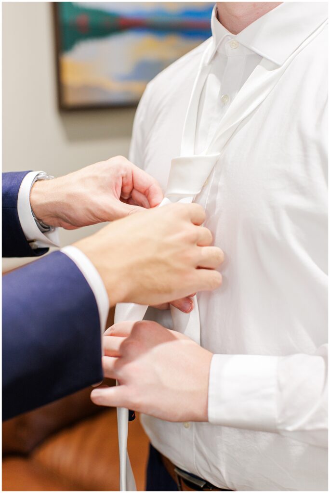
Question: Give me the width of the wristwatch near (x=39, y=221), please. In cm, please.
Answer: Just about 3.6 centimetres.

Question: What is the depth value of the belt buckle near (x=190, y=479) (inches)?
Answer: 32.0 inches or so.

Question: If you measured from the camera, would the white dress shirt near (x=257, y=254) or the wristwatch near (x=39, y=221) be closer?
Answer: Pretty sure it's the white dress shirt.

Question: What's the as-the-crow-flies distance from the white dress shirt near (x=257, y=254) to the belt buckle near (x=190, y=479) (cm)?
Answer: Close to 26.4 centimetres.

